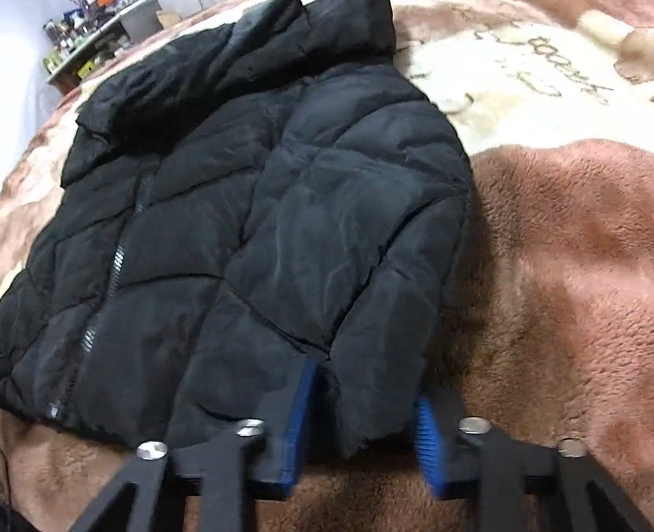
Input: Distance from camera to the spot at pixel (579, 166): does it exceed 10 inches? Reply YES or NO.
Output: NO
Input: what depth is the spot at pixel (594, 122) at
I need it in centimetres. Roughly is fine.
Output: 18
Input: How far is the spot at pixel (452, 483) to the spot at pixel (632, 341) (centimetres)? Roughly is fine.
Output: 12
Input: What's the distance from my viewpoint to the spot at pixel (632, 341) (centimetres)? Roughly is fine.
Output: 10
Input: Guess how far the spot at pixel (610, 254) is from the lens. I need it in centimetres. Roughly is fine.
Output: 13
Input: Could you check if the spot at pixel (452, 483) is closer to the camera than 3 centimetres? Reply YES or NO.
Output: NO
